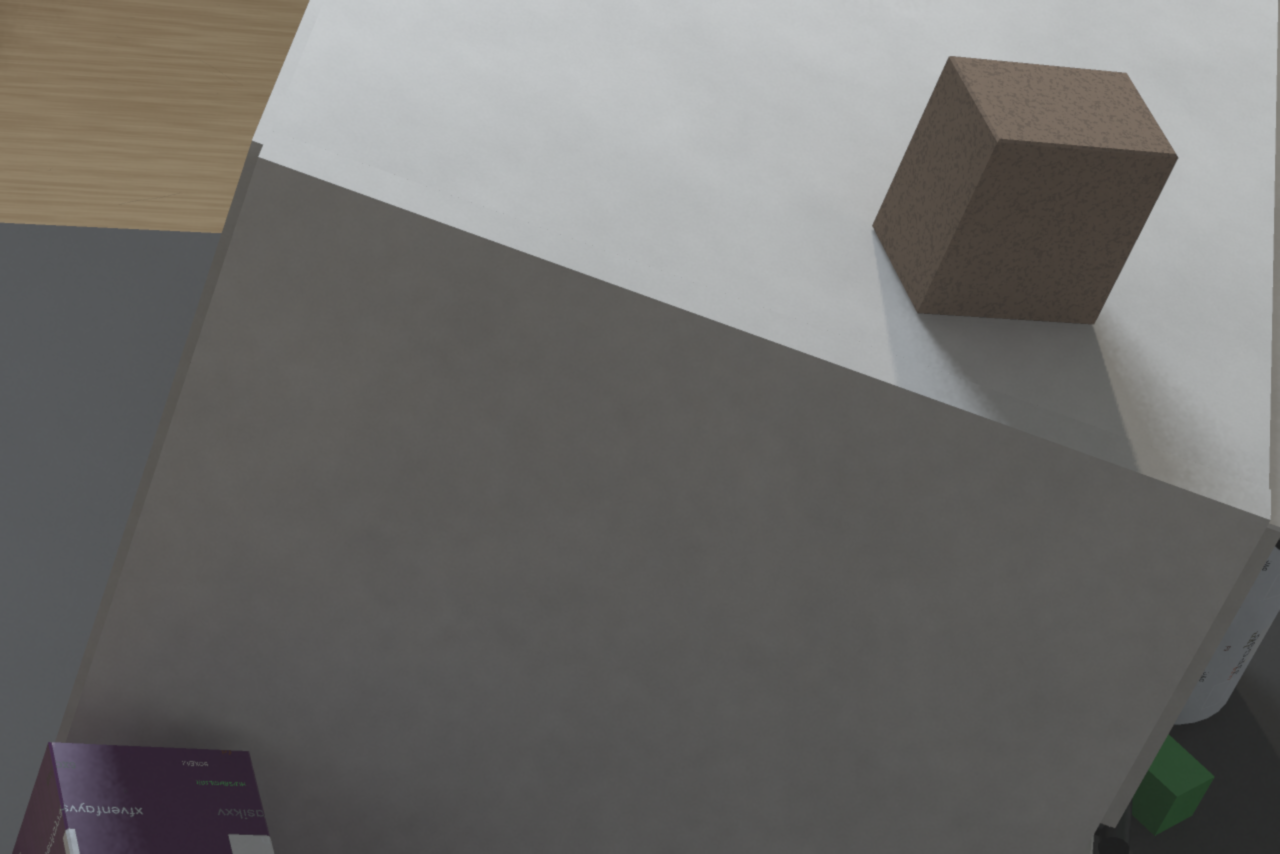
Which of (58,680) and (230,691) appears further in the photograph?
(58,680)

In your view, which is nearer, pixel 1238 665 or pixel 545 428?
pixel 545 428

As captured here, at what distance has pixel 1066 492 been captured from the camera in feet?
3.760

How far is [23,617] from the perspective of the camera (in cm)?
140.2

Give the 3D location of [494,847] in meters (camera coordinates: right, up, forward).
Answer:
(-0.046, -0.134, 1.259)

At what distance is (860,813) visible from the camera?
4.032 feet

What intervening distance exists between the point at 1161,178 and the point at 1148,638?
0.136m

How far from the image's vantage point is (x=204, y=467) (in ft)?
3.888

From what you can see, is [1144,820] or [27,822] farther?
[1144,820]

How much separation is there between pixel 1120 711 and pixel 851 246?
16.2 cm

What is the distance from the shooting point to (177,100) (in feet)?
10.093

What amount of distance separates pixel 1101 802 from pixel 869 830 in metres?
0.073

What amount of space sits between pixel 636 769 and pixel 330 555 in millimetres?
119

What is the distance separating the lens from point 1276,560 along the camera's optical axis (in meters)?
1.507

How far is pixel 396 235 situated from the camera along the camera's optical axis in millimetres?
1126

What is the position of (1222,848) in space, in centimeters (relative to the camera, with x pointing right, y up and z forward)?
(22.4, -16.2, 151.9)

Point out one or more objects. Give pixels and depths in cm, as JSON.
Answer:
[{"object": "block", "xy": [1170, 788], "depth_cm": 150.1}]

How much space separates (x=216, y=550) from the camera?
3.947 ft
